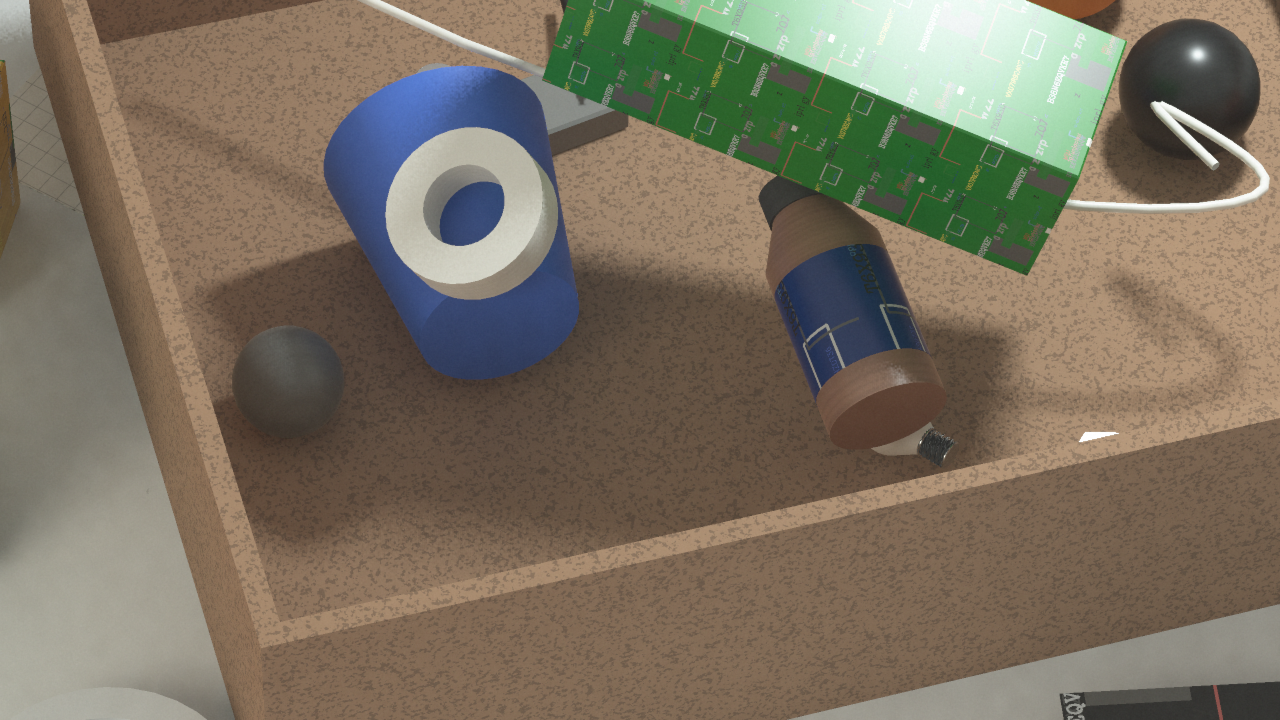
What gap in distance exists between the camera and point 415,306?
5.870 ft

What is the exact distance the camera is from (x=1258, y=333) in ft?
6.122

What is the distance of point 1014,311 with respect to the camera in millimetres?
1869

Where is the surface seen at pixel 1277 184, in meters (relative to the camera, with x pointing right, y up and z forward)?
(0.257, 0.071, 1.915)

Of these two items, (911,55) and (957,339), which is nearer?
(911,55)

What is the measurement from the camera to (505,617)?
5.392 ft

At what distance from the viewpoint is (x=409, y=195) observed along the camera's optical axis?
177.1 cm

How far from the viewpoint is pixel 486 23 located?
1.956 meters

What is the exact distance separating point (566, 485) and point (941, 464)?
14.3cm

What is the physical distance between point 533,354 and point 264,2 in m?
0.227

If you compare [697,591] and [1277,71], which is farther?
[1277,71]

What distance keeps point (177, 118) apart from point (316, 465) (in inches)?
7.32

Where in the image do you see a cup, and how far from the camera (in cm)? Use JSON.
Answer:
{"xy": [465, 218], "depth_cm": 178.6}

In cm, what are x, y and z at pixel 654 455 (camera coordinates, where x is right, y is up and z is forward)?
(0.6, -3.7, 181.9)

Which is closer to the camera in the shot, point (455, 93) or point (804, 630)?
point (804, 630)

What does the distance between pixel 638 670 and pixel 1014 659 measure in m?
0.156

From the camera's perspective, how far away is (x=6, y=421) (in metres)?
1.823

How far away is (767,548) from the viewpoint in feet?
5.441
